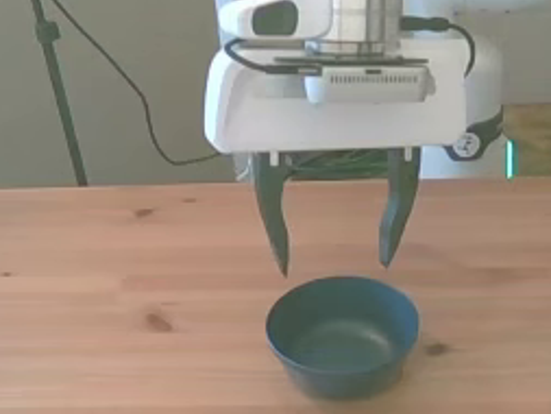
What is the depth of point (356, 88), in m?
0.624
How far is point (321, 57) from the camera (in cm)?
60.6
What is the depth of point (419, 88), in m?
0.640
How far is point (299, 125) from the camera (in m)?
0.616
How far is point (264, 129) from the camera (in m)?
0.609
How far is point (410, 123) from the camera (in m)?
0.643
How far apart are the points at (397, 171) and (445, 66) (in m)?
0.086
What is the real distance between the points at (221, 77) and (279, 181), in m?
0.091
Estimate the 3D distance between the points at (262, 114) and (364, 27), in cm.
9.4
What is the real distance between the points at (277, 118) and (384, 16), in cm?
10.3
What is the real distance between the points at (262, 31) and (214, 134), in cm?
7.9
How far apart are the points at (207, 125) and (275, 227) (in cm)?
9.3
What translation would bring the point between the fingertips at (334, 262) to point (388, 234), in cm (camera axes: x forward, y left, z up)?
-0.4, -4.3, 2.2
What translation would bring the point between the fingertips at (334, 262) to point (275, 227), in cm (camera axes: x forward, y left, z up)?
-3.6, 4.4, 2.7
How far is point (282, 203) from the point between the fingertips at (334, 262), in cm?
7.2
